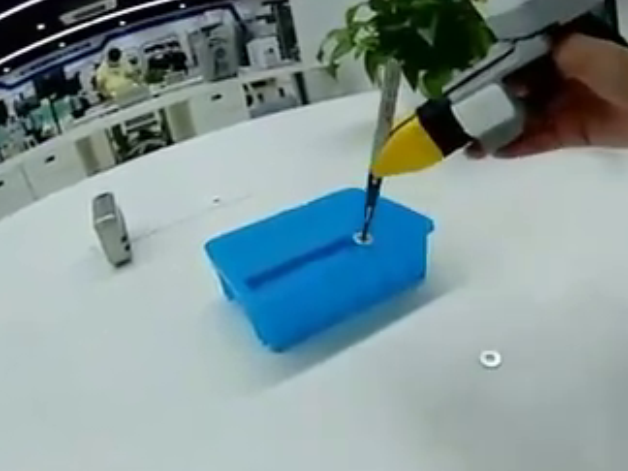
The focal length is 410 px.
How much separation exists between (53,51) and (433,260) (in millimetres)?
5782

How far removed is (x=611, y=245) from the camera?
1.152 ft

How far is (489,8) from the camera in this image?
0.199 m

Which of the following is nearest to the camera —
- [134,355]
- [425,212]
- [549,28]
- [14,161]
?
[549,28]

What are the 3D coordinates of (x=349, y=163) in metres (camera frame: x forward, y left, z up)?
(0.650, -0.058, 0.116)

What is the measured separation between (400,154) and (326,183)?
1.170 ft

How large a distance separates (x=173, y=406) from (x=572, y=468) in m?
0.266

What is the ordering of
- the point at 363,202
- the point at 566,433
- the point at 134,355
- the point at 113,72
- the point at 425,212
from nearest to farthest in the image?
the point at 566,433 < the point at 134,355 < the point at 363,202 < the point at 425,212 < the point at 113,72

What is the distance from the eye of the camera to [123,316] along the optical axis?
37.0cm

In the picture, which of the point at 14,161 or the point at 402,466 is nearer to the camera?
the point at 402,466

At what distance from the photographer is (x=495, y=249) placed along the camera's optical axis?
1.236 feet

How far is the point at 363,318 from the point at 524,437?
15.6 centimetres

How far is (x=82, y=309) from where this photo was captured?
15.54 inches

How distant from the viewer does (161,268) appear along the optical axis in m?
0.444

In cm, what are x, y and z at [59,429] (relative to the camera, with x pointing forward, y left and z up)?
(24.5, 19.8, -14.6)

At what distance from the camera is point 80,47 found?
4.356m

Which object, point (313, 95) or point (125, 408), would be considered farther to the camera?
point (313, 95)

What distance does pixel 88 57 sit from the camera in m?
4.436

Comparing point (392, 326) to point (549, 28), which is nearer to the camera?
point (549, 28)

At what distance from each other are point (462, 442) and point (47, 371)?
35.5cm

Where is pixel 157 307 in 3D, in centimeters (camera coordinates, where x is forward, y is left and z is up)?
(37.5, 15.3, -6.8)

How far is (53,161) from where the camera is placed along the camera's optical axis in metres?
2.197

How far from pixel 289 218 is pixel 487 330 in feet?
0.679
